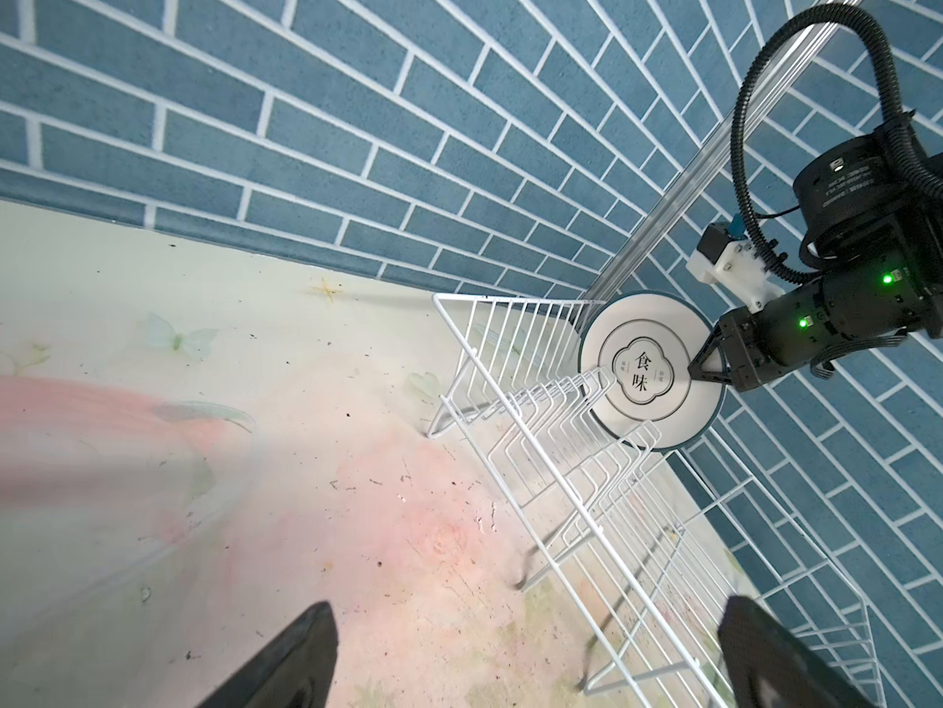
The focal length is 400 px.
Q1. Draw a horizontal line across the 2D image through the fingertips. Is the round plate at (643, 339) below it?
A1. no

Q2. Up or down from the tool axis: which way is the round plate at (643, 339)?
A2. down

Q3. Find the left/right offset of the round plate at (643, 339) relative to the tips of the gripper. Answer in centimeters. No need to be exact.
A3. 14 to the right

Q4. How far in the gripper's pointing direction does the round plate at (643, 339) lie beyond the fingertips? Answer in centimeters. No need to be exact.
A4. 37

